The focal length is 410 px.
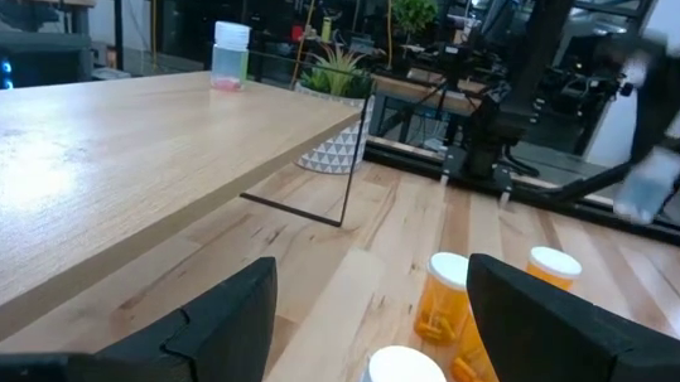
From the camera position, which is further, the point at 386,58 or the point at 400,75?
the point at 386,58

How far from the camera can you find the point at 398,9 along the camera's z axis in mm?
2238

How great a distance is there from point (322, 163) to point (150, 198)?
49.3cm

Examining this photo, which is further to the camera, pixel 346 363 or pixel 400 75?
pixel 400 75

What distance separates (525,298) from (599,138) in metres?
4.334

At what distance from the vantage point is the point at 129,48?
383.9cm

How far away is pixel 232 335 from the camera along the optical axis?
0.071 meters

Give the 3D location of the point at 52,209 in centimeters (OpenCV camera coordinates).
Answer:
(-10.9, 0.7, 15.2)

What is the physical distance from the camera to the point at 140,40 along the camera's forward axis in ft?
12.710

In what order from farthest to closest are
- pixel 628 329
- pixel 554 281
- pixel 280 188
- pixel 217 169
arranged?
1. pixel 280 188
2. pixel 554 281
3. pixel 217 169
4. pixel 628 329

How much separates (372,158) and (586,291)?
1.386 feet

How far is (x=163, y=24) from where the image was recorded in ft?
13.182

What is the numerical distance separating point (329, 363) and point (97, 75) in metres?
3.598

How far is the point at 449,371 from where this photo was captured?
31.5 centimetres

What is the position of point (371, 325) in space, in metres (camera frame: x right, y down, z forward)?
(0.027, 0.117, 0.349)

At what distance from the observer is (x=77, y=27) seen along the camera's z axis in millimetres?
3350

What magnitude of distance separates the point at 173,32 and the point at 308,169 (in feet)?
13.175

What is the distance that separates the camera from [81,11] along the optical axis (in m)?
3.326

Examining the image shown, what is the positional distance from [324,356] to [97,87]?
0.916ft

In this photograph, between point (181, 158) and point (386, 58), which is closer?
point (181, 158)

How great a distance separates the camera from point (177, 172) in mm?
207

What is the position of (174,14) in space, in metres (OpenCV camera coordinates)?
(-1.603, -1.712, 3.974)

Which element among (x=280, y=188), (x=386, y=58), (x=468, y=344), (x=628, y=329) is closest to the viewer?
(x=628, y=329)
